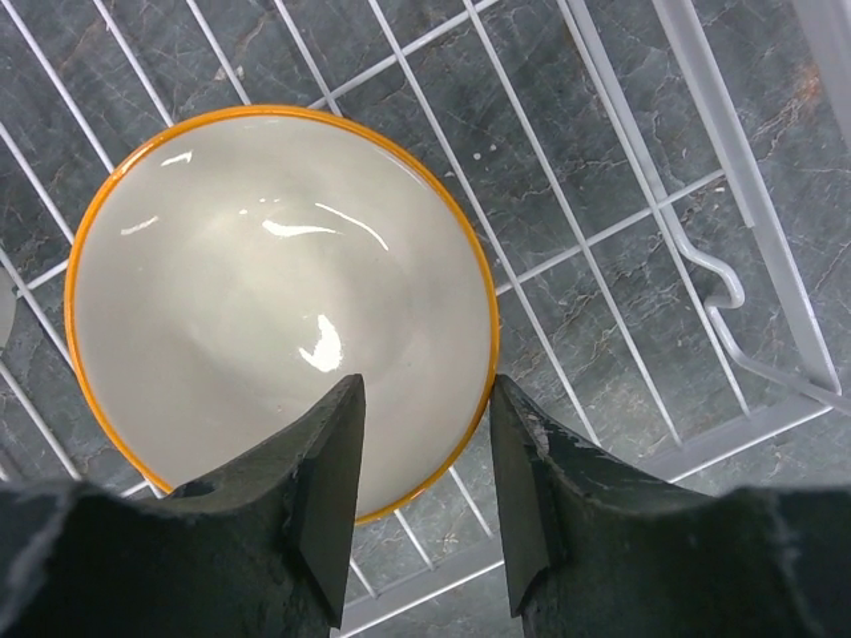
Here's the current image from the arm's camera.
Teleop check — nudging the hand 0.02 m forward, would it still be short of the bowl @ (270, 253)? Answer yes or no.
yes

Left or right: which way must the jaws travel to line up with the bowl @ (270, 253)? Tell me briefly.
From the hand's current position, the bowl @ (270, 253) is to the left.

